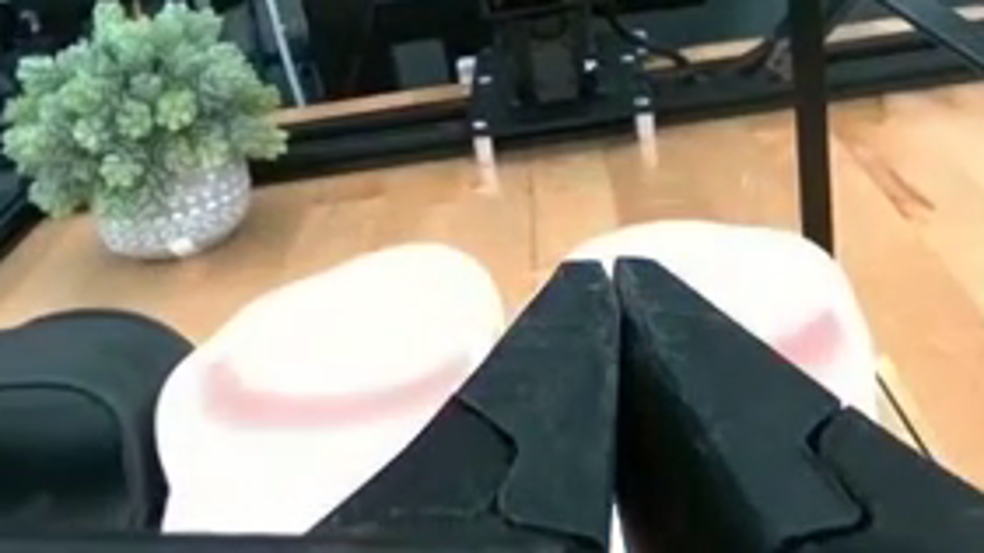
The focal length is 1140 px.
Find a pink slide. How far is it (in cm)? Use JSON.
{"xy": [316, 383], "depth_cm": 32.4}
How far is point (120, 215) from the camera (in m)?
0.63
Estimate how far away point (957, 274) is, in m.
0.52
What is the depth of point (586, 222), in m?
0.64
